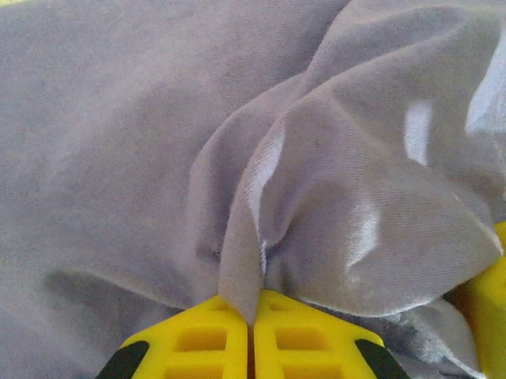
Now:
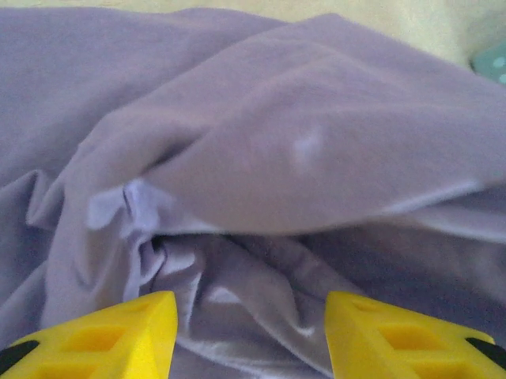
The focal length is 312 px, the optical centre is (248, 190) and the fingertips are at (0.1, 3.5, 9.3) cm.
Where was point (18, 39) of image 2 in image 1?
[26, 46]
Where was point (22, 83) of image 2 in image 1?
[37, 101]
